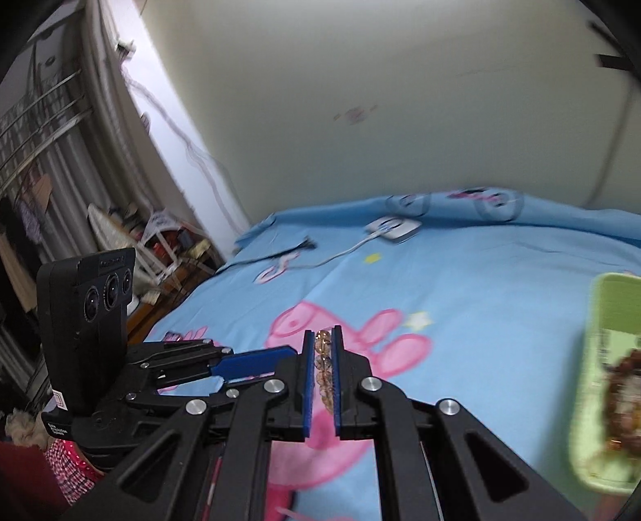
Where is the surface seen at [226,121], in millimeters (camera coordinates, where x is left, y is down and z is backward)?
(255, -384, -582)

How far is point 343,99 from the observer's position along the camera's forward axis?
366 millimetres

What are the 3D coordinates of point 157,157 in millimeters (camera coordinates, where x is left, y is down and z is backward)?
(539, -351, -665)

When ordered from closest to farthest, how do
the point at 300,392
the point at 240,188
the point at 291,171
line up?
the point at 300,392, the point at 291,171, the point at 240,188

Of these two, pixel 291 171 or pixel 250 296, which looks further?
pixel 291 171

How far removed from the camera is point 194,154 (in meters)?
0.71

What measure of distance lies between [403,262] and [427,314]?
0.11 meters

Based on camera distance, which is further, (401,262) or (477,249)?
(401,262)

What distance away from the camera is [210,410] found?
0.06 meters

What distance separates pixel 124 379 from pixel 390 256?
343 millimetres

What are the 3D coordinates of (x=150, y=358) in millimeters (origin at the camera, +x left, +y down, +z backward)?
(109, 60, -125)

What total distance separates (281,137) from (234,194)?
0.35 m

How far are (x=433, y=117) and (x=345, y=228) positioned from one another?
27.6 centimetres

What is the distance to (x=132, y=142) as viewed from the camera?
75.2cm

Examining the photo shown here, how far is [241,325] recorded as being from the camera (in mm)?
371

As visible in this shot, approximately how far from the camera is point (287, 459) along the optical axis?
0.530ft

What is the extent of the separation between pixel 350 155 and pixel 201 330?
16.56 inches

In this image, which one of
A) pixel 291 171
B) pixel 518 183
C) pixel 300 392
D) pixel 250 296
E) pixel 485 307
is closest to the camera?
pixel 300 392

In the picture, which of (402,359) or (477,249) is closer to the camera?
(402,359)

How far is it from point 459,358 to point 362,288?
0.541 ft

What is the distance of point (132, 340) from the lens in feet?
2.09

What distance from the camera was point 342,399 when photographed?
0.07 metres

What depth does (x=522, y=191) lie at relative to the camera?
265 millimetres
